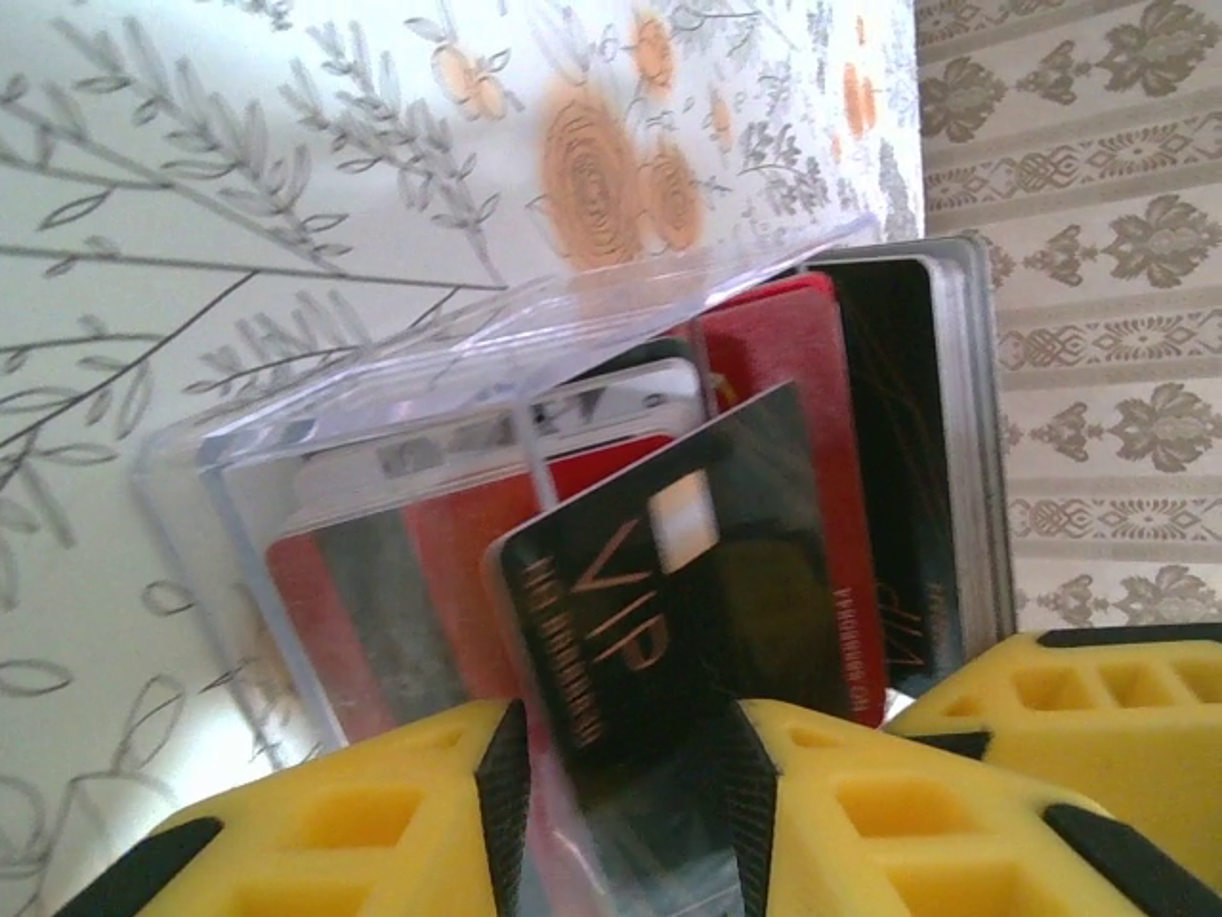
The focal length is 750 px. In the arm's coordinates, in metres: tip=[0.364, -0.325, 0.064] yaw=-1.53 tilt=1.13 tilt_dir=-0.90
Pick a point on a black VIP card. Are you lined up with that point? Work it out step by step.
Black VIP card: pixel (669, 591)
Going straight down, the gripper lands at: (631, 732)
Error right in the picture ~ 0.001 m
Error up in the picture ~ 0.018 m
Picture right, in the arm's axes = (cos(yaw), sin(yaw)) = (cos(-1.53), sin(-1.53)) = (0.041, -0.999)
Picture up, in the arm's axes = (-sin(yaw), cos(yaw)) = (0.999, 0.041)
Move = error right * picture right + error up * picture up = 0.001 * (0.041, -0.999) + 0.018 * (0.999, 0.041) = (0.018, 0.000) m
New position = tip + move = (0.364, -0.325) + (0.018, 0.000) = (0.382, -0.325) m
Distance to move = sqrt(0.018**2 + 0.000**2) = 0.018 m
Lined up (within 0.02 m)? 0.018 < 0.02, so yes
